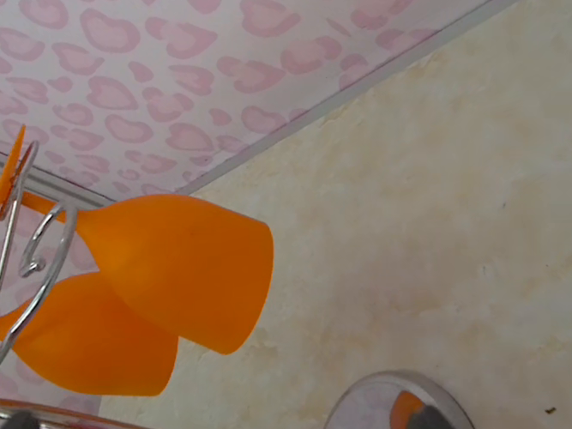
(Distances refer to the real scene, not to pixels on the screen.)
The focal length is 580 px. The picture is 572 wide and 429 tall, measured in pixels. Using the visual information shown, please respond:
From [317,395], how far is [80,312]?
0.248 m

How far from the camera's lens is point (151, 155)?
868 millimetres

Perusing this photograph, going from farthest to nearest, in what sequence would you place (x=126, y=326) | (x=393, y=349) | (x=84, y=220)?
(x=393, y=349) > (x=126, y=326) > (x=84, y=220)

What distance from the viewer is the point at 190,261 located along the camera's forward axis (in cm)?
34.4

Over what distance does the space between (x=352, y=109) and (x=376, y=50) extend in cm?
6.6

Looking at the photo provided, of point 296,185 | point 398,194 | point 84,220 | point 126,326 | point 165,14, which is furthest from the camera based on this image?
point 296,185

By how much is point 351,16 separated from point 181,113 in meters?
0.283

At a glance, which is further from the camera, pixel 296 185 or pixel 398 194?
pixel 296 185

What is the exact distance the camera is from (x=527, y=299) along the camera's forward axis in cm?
42.8

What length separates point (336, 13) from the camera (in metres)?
0.584

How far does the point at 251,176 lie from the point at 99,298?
1.262 feet

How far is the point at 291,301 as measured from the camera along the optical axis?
2.029ft

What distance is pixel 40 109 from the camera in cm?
78.7

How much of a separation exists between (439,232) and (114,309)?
0.266m

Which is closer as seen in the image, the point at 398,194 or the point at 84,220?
the point at 84,220

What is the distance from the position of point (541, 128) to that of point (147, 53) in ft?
1.409

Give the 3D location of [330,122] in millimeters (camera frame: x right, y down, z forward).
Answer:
(47, -101, 657)

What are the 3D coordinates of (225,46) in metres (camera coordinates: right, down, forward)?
(-0.071, -0.182, 0.642)

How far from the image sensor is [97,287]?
39.8cm

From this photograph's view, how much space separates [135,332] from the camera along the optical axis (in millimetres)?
396

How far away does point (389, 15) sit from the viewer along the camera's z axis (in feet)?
1.910

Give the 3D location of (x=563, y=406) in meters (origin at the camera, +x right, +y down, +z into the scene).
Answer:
(0.164, 0.103, 0.394)

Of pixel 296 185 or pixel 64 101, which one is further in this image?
pixel 64 101
